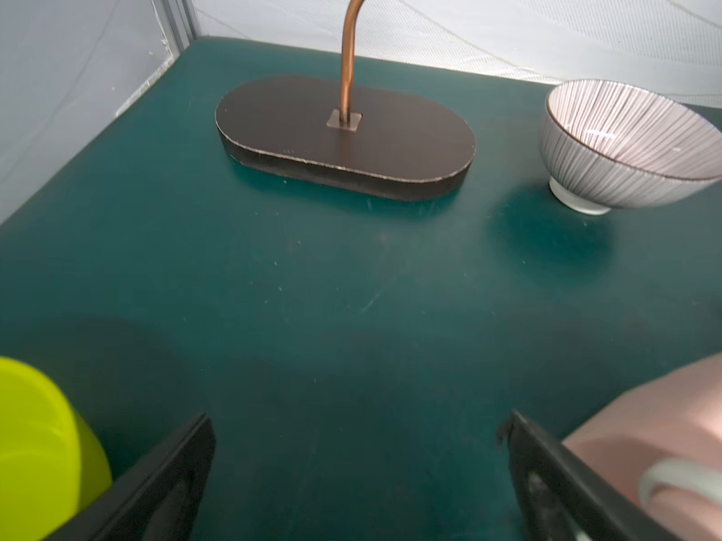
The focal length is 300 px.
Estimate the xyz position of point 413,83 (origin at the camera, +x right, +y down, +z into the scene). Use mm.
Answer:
(59, -199, 338)

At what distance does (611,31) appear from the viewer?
320mm

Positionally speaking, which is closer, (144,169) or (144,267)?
(144,267)

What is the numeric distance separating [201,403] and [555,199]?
0.275 metres

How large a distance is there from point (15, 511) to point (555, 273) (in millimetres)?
282

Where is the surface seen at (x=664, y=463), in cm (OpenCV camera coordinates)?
(9.0, 5.3, 9.2)

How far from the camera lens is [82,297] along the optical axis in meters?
0.169

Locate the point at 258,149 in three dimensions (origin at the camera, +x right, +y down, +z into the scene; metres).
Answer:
(-0.076, -0.084, 0.223)

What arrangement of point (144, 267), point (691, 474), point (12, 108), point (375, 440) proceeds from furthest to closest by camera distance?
point (12, 108) → point (144, 267) → point (375, 440) → point (691, 474)

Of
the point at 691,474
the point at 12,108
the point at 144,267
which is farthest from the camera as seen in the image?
the point at 12,108

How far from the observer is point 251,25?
36.4cm

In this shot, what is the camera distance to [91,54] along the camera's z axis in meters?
0.275

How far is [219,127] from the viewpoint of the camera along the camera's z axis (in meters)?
0.235

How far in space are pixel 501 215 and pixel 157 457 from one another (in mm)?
234

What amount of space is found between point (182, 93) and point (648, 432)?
0.396 meters

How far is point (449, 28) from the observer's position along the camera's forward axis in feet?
1.113

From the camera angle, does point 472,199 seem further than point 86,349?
Yes

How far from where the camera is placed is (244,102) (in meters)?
0.258

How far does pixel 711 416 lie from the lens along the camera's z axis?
8.3 cm

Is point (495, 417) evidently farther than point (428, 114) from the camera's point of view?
No

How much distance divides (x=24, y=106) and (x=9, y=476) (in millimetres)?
259

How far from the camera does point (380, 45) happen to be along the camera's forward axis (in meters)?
0.361

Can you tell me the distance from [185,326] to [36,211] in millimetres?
144
